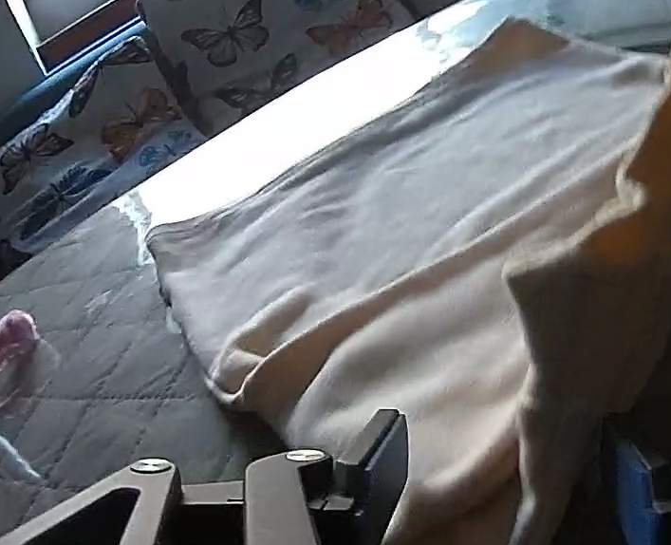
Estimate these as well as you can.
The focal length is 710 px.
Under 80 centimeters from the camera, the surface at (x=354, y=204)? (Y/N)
Y.

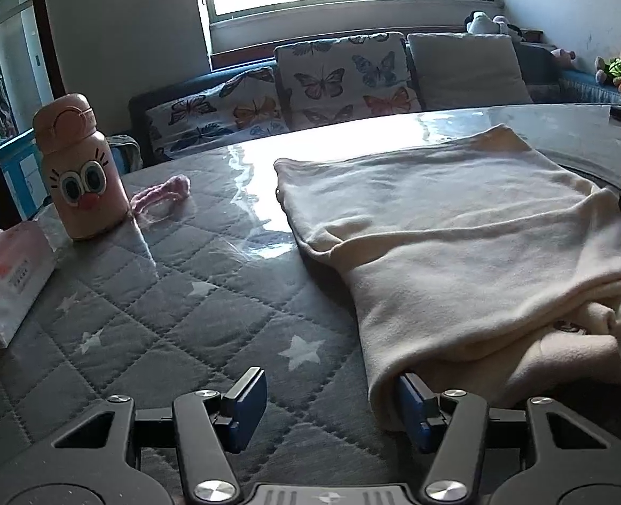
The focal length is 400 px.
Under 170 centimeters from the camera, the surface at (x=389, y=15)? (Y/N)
N.

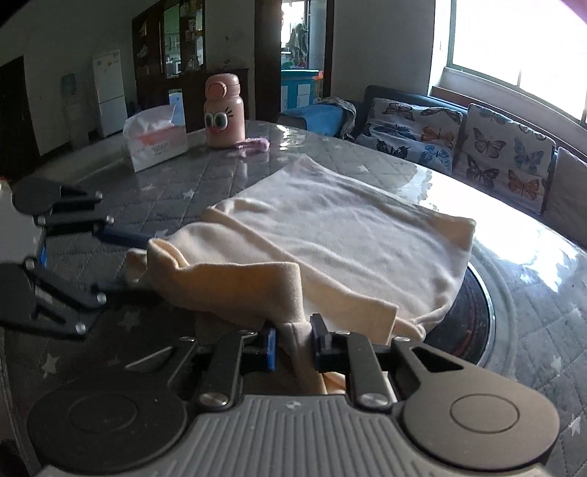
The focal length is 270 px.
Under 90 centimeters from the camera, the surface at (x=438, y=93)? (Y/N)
N.

